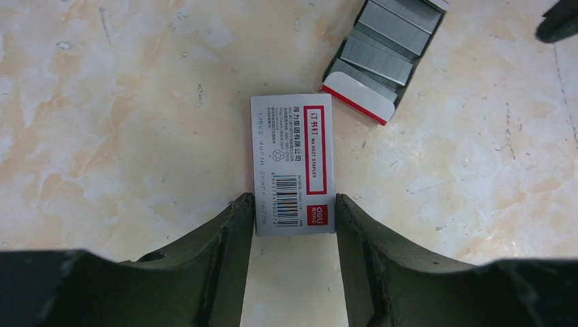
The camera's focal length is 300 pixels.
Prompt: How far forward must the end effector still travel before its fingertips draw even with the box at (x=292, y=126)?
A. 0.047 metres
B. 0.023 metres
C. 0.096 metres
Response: B

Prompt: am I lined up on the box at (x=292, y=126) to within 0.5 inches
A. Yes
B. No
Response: B

